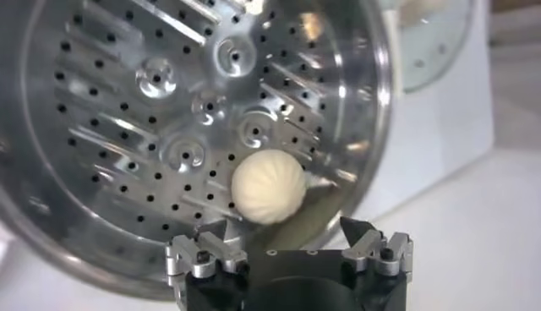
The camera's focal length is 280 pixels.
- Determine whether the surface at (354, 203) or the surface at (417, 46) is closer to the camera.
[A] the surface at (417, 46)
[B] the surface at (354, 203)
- B
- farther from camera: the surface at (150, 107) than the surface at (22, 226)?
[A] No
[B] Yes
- B
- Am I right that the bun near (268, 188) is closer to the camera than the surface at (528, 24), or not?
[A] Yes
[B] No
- A
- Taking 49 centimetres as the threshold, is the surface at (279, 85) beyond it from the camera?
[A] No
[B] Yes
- A
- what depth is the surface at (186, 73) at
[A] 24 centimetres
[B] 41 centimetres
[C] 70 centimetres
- A
